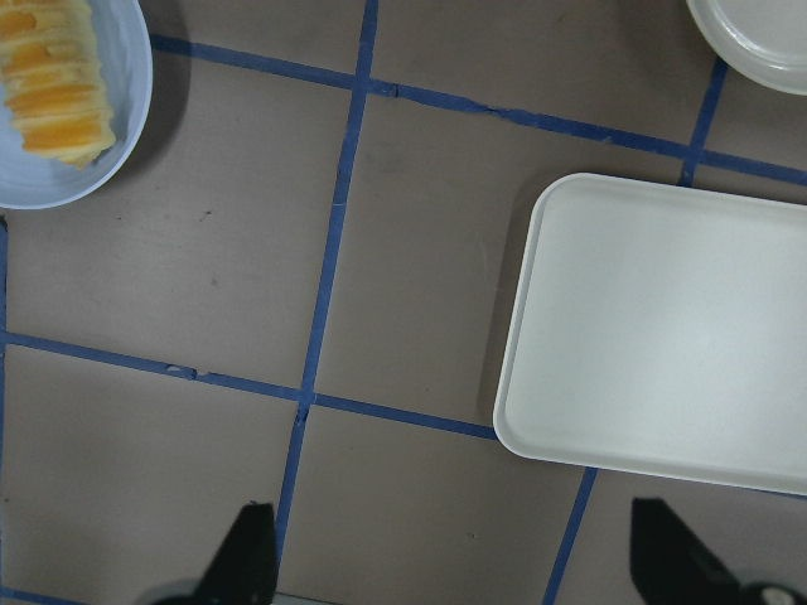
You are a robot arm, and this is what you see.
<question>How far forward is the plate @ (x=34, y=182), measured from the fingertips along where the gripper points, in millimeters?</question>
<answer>About 273 millimeters, forward only.</answer>
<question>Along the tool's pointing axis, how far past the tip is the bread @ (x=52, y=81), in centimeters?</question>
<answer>Something like 22.6 centimeters.</answer>
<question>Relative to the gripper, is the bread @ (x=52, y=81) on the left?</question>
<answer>Yes.</answer>
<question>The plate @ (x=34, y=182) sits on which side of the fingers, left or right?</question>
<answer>Left.</answer>
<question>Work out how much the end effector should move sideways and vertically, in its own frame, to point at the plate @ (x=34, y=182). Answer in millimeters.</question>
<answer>Move the gripper 280 millimeters to the left and 115 millimeters up.</answer>
